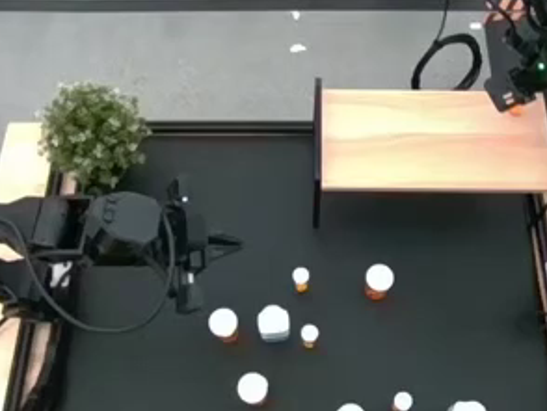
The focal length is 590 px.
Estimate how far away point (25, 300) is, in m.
0.897
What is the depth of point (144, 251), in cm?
73.7
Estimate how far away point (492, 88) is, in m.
0.898
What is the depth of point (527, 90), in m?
0.909
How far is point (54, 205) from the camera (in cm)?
69.7
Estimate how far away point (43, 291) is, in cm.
92.8
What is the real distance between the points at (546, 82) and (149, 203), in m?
0.612
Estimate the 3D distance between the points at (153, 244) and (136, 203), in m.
0.088
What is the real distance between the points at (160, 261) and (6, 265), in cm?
29.2
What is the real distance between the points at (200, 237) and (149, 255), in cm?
7.0
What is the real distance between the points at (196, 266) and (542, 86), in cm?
57.8
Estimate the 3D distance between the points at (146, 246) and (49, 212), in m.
0.119
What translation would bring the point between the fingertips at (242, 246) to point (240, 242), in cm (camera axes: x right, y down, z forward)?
-0.2, -0.6, -0.7
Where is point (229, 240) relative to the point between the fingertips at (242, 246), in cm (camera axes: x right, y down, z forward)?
-1.6, -0.9, -1.9
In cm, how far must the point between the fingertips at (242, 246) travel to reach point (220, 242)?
3.3
